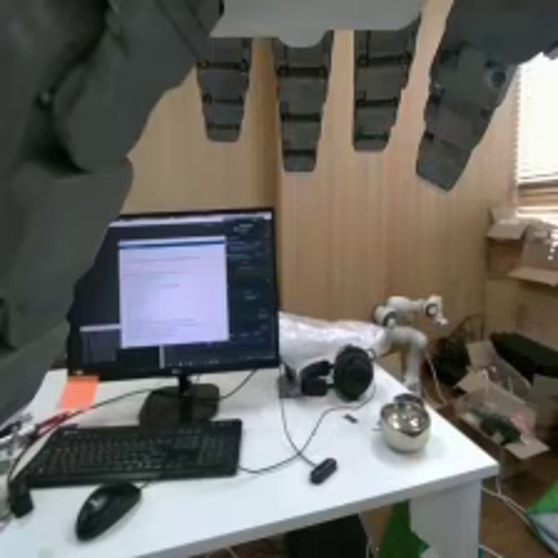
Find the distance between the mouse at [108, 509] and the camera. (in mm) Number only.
581
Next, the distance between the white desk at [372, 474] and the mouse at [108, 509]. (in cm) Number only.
49.3
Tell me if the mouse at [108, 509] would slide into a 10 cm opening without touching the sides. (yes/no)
Yes.
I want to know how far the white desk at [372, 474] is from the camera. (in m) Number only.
0.688
